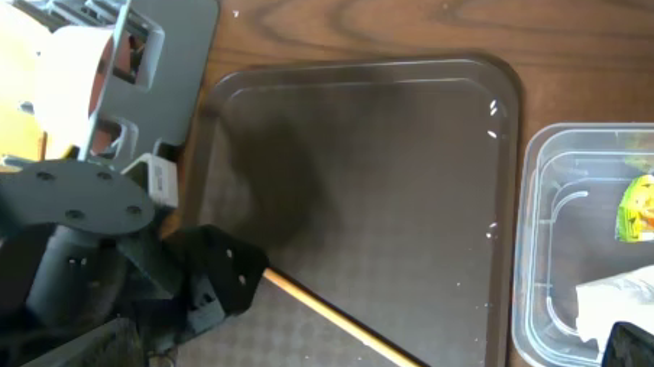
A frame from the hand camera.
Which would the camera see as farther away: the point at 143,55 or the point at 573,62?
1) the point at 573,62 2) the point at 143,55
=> 2
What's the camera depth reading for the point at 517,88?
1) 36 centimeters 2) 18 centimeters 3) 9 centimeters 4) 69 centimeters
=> 1
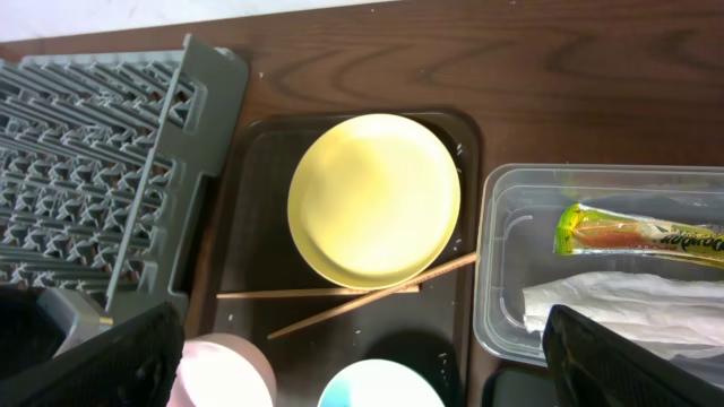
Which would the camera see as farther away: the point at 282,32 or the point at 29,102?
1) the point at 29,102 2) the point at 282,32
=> 1
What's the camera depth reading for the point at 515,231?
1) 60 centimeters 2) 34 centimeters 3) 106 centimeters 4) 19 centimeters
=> 2
